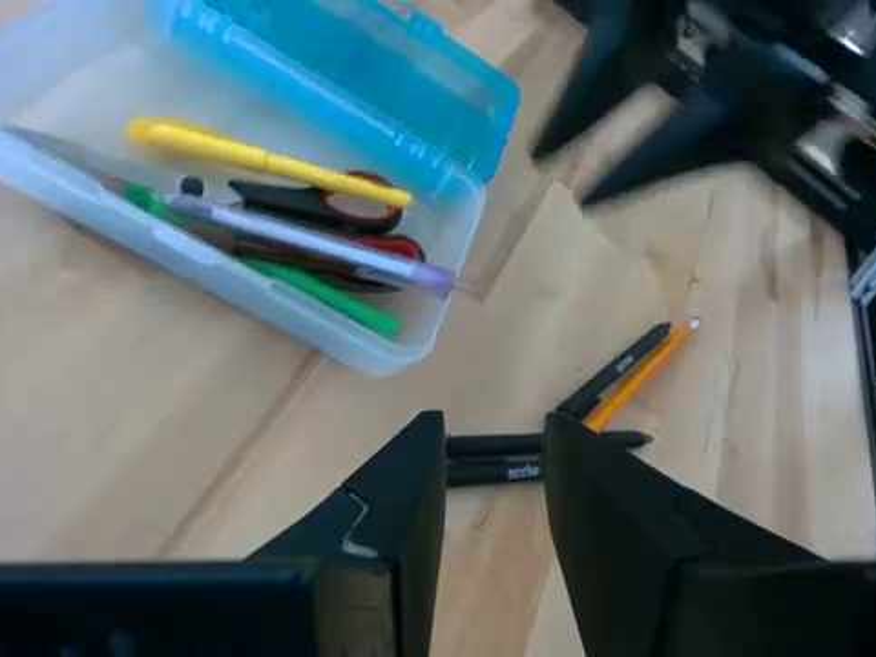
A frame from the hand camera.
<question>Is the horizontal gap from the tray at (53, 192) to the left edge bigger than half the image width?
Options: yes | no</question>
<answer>no</answer>
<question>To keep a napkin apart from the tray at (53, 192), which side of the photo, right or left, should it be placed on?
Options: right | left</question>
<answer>right</answer>
